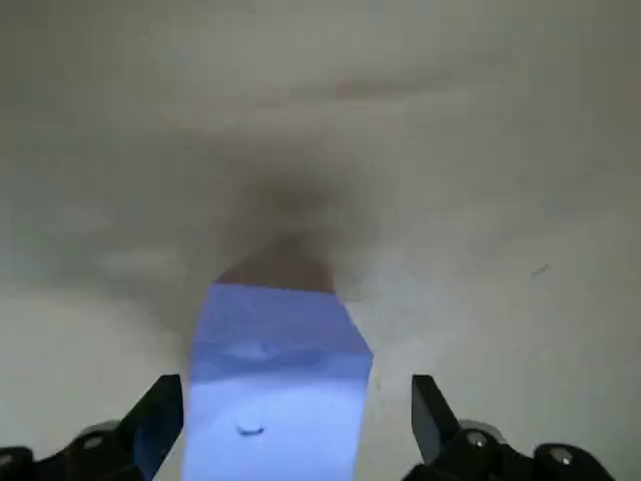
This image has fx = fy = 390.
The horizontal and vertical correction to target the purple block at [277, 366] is 5 millimeters to the left and 19 millimeters up.
